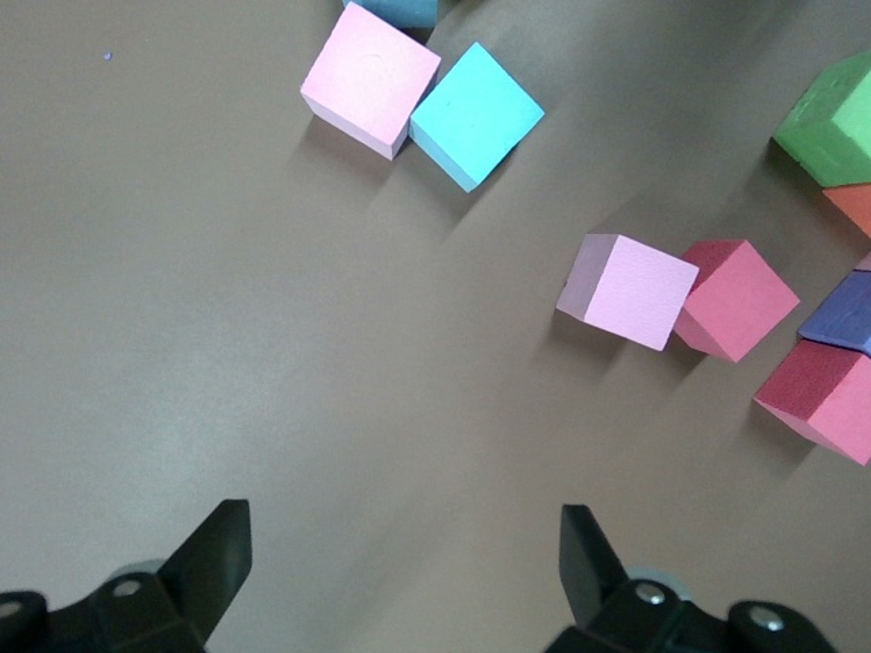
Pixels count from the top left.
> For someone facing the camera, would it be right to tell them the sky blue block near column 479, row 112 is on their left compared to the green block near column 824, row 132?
no
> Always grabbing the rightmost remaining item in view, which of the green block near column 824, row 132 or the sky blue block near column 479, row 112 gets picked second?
the sky blue block
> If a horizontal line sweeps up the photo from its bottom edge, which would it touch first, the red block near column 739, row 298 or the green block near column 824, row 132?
the red block
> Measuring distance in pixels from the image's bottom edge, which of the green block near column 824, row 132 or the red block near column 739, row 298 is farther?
the green block
